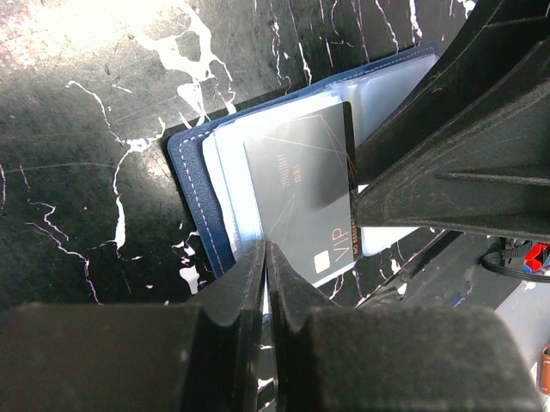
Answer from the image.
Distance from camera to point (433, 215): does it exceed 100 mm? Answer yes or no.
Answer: Yes.
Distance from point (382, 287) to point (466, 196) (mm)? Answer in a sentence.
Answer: I get 116 mm.
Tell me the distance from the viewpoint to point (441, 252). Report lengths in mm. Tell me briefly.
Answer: Maybe 264 mm.
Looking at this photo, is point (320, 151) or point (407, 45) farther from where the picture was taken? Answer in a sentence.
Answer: I think point (407, 45).
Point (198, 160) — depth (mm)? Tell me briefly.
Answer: Depth: 127 mm.
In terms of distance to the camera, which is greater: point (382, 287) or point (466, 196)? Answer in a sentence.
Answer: Point (382, 287) is further away.
